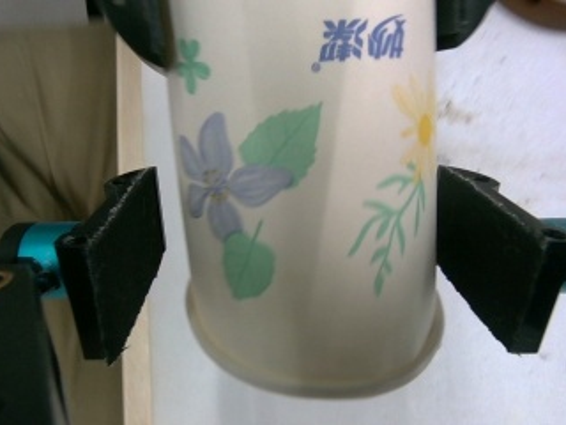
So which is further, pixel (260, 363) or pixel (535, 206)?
Pixel (535, 206).

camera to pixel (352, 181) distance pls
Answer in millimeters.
About 76 millimeters.

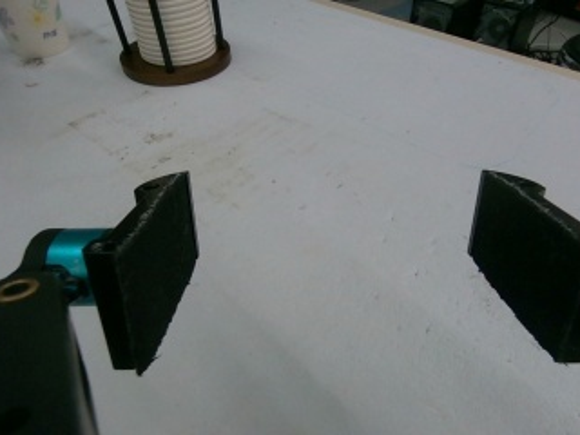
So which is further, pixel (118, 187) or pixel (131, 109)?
Pixel (131, 109).

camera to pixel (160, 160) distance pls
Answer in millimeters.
About 282 millimeters.

